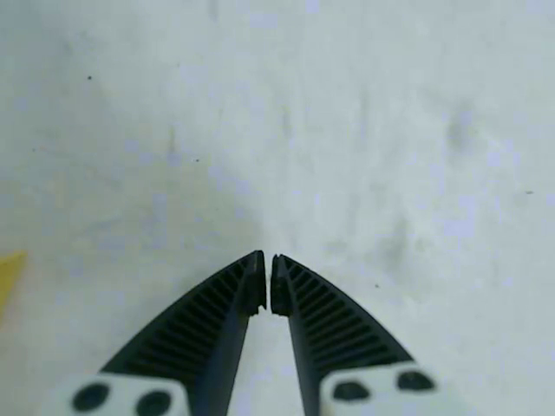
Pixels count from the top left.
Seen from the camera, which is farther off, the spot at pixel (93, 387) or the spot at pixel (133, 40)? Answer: The spot at pixel (133, 40)
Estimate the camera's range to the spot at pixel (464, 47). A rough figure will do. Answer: 131 mm
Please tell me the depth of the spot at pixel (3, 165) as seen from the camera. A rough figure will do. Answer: 123 mm
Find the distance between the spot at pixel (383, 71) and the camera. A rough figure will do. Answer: 129 mm
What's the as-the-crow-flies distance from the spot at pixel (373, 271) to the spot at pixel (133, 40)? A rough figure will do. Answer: 109 mm
